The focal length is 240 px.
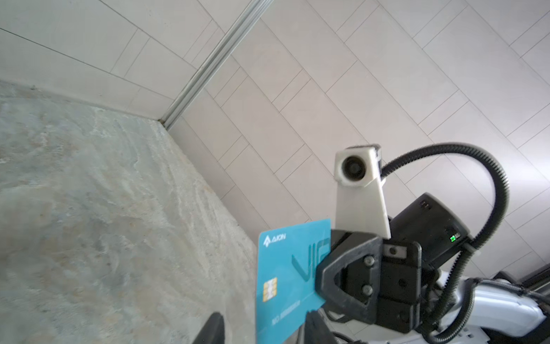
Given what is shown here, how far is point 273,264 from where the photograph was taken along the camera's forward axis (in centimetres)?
11.2

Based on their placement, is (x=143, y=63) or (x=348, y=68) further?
(x=348, y=68)

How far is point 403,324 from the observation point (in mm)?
179

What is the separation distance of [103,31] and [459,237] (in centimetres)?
67.0

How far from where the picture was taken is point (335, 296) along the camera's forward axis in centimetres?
15.8

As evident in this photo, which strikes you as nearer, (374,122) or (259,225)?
(374,122)

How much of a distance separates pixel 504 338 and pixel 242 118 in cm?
73.6

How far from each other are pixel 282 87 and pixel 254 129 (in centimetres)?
14.8

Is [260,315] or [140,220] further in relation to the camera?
[140,220]

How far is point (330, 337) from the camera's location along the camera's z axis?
0.236 feet

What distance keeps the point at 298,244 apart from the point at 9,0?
550 millimetres

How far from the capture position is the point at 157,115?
77.4cm

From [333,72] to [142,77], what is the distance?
1.741ft

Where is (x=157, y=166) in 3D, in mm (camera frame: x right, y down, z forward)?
(-299, -12, 582)

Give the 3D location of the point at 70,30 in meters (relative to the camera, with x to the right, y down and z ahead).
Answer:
(-0.383, -0.246, 0.438)

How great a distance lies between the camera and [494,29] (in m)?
0.64

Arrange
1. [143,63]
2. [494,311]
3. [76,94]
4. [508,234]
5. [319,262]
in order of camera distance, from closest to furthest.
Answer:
1. [319,262]
2. [494,311]
3. [76,94]
4. [143,63]
5. [508,234]

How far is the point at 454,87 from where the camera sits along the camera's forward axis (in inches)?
25.85

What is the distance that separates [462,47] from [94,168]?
35.11 inches

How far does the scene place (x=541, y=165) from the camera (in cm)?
62.2

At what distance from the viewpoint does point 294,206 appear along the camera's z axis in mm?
753

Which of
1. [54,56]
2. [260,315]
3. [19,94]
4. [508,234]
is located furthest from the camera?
[508,234]

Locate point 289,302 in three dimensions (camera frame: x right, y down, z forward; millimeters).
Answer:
(7, 65, 122)
